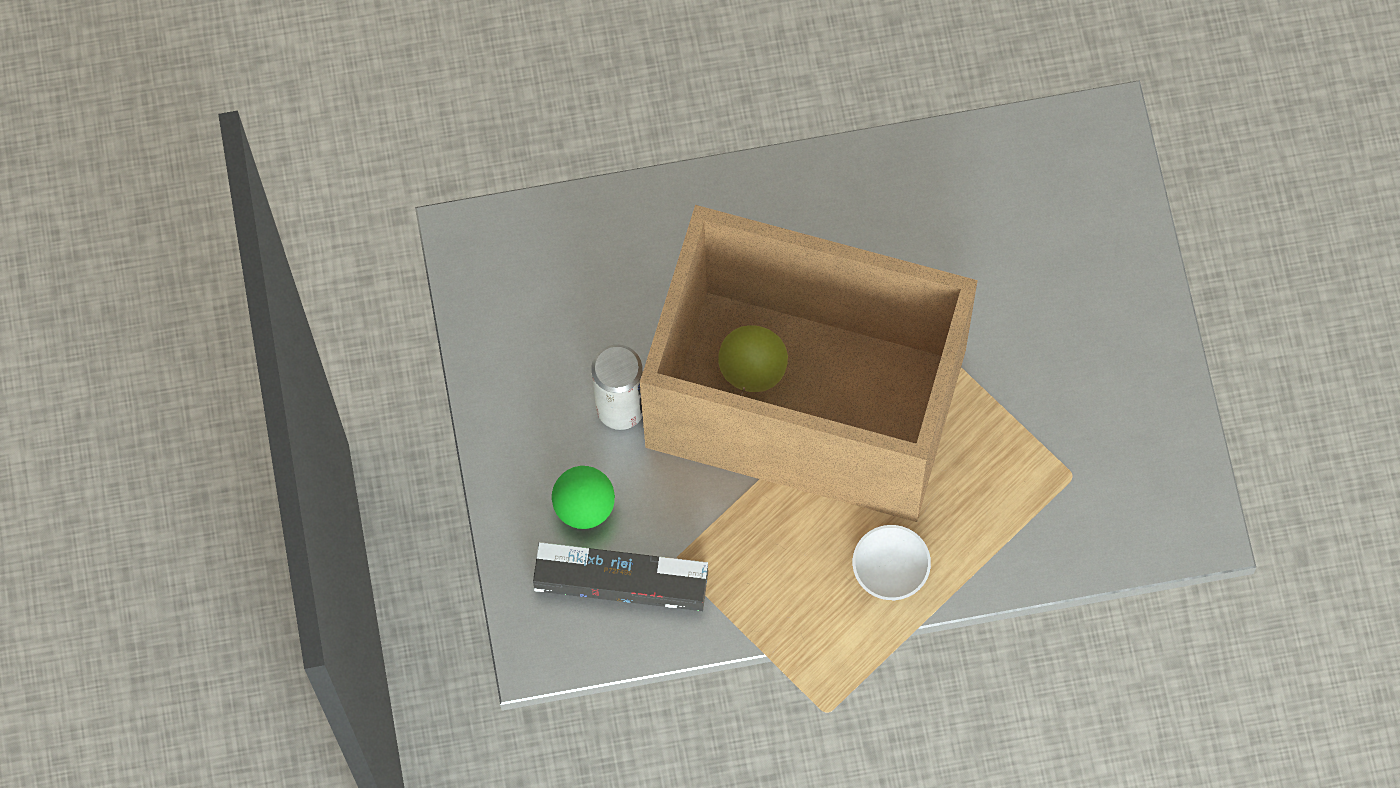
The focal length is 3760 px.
[INFO] the ball at (583, 497) camera distance: 3.9 metres.
[INFO] the point at (467, 235) observed depth: 4.1 metres.
[INFO] the point at (700, 152) depth from viewpoint: 5.0 metres.
[INFO] the point at (725, 451) distance to camera: 3.9 metres.
[INFO] viewer distance to the box at (620, 576): 3.9 metres.
[INFO] distance from camera to the can at (617, 386): 3.9 metres.
